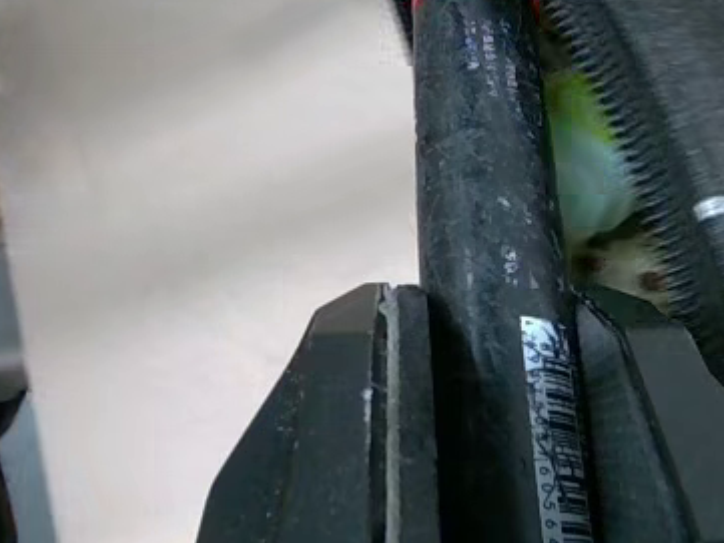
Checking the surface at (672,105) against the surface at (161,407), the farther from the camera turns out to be the surface at (161,407).
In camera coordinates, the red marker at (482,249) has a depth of 0.088 m.
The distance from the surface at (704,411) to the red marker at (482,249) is 0.030 m.
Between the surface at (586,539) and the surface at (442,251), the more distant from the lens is the surface at (442,251).
